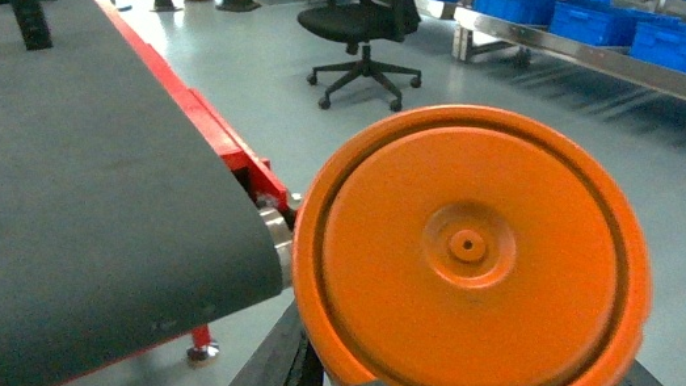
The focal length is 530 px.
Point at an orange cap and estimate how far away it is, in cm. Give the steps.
Position in the image: (471, 277)
Edge pixels: (294, 274), (648, 274)
Size in pixels = 648 − 294 = 354 px
Real size ≈ 4.4 cm
Distance from the camera = focal length × real size / size in pixels = 530 × 4.4 / 354 = 6.6 cm
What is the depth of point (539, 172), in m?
0.067
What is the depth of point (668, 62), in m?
2.328
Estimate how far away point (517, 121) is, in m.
0.070
